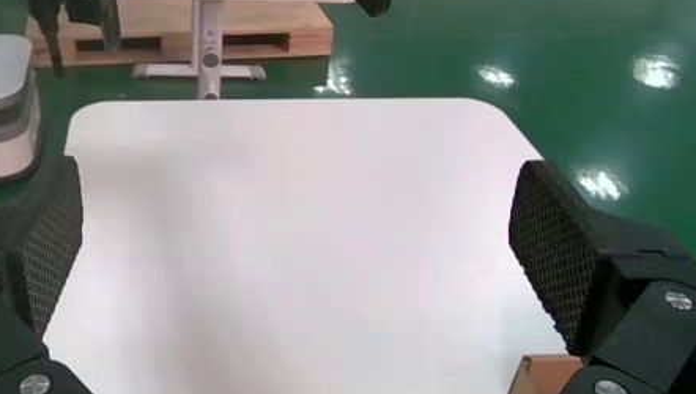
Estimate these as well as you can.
Q1. Depth of the surface at (x=99, y=185) minus depth of the surface at (x=273, y=342) in inches? Leave out the unit.
A1. 6.1

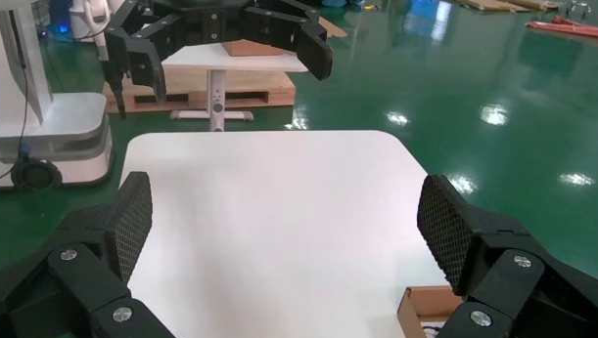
Q2. Depth of the surface at (x=173, y=150) minus depth of the surface at (x=235, y=302) in inches? Leave out the unit.
A2. 12.1

